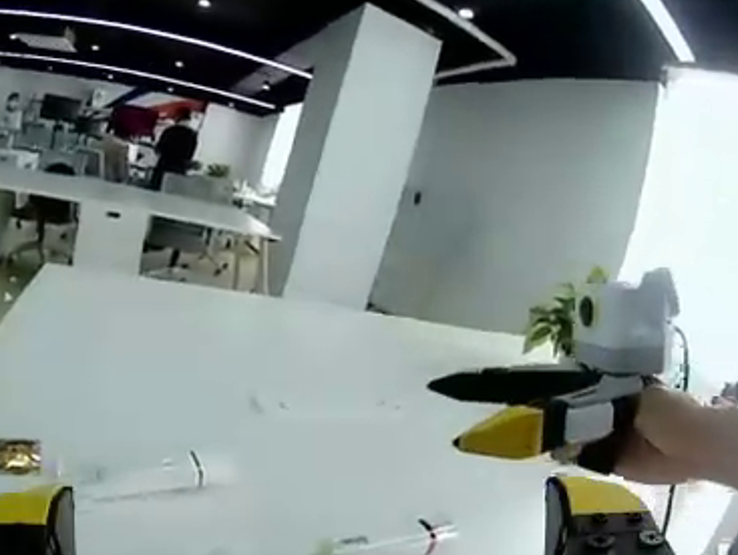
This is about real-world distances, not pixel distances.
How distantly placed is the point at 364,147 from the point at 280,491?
105.96 inches

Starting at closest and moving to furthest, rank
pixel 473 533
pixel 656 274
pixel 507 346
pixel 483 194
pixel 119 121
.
pixel 656 274 < pixel 473 533 < pixel 507 346 < pixel 483 194 < pixel 119 121

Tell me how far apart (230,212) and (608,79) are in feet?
9.82

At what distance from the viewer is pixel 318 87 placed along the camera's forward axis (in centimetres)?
297.5

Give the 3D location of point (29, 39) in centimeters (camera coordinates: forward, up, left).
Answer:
(359.5, 329.5, 430.1)

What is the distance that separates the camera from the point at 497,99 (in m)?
3.28

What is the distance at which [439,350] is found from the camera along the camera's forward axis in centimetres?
120.3

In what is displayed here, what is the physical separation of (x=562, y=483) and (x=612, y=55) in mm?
3398

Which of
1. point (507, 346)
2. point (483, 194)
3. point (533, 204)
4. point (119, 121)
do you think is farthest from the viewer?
point (119, 121)

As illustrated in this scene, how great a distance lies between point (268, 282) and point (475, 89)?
2.48 m

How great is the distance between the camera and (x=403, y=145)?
9.860ft

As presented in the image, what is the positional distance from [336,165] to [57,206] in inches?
81.72

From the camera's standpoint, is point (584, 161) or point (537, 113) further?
point (537, 113)

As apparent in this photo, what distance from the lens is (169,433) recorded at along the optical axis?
463mm

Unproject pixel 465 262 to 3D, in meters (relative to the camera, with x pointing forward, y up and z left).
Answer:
(3.301, 0.120, -0.765)

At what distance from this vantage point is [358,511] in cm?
44.4

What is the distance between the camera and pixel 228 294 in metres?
1.09

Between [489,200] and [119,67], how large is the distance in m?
5.14

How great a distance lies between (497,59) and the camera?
3079 millimetres

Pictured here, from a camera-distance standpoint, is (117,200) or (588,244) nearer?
(117,200)

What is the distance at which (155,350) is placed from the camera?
0.65 metres

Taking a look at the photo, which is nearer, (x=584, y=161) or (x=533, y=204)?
(x=584, y=161)

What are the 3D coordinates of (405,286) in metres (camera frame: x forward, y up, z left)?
(3.806, -0.081, -0.326)
